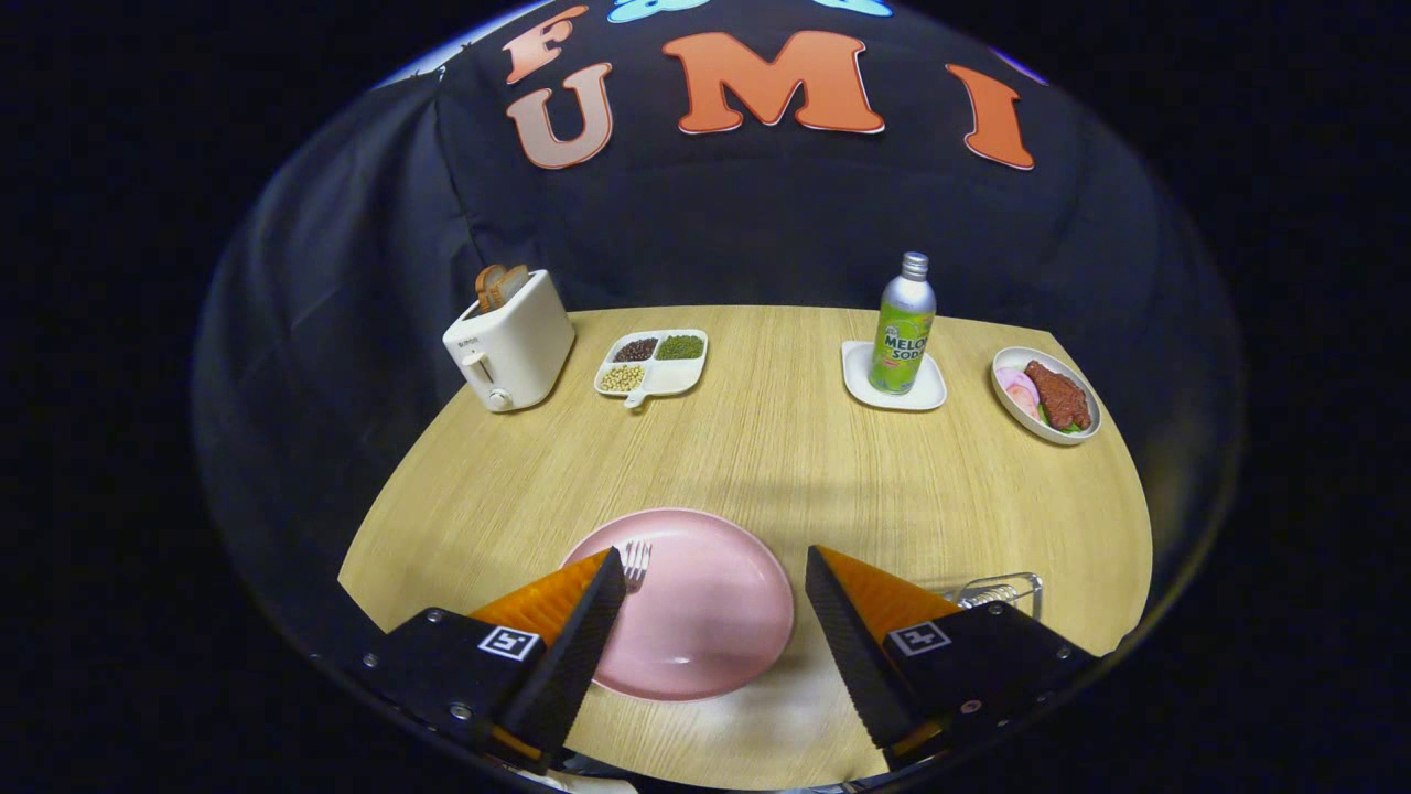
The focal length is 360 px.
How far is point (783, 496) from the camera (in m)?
0.331
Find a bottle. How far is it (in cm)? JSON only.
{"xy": [902, 326], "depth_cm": 33.5}
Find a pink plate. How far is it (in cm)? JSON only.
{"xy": [707, 617], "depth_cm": 24.4}
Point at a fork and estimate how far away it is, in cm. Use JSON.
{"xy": [635, 558], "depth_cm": 28.9}
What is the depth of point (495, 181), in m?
0.586
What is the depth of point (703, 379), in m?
0.488
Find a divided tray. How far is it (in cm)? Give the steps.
Pixel: (652, 363)
Endpoints: (595, 382), (708, 347)
Span in pixels = sqrt((708 - 595)^2 + (382 - 347)^2) = 118 px
True span ≈ 17.0 cm
Depth = focal length * true span / span in pixels = 360 * 17.0 / 118 = 51.9 cm
